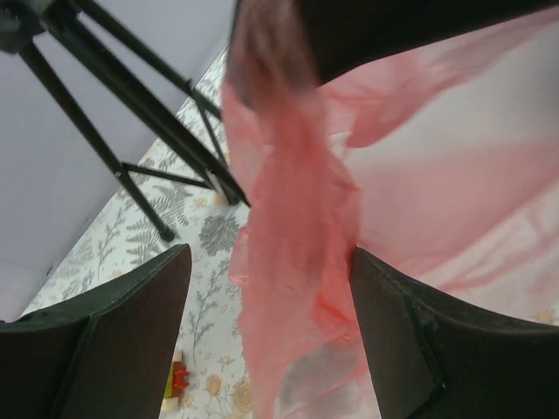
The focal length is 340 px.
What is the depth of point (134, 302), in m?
0.09
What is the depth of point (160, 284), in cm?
11.1
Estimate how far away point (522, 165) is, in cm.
36.3
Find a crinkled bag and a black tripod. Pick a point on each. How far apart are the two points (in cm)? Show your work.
Crinkled bag: at (417, 159), depth ≈ 40.3 cm
Black tripod: at (24, 17), depth ≈ 18.2 cm
Gap across the image ≈ 30.8 cm
Depth gap = 40.3 − 18.2 = 22.1 cm
Straight-line distance = √(gap across the image² + depth gap²) = √(30.8² + 22.1²) = 37.9 cm
